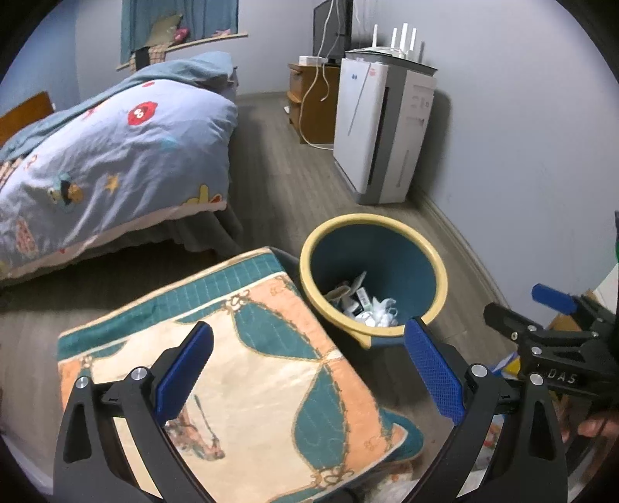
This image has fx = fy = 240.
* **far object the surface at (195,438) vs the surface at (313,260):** the surface at (313,260)
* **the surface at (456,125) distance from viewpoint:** 63 centimetres
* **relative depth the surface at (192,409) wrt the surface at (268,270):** -16 centimetres
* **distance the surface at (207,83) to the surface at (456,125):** 81 centimetres
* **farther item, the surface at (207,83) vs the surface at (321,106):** the surface at (321,106)
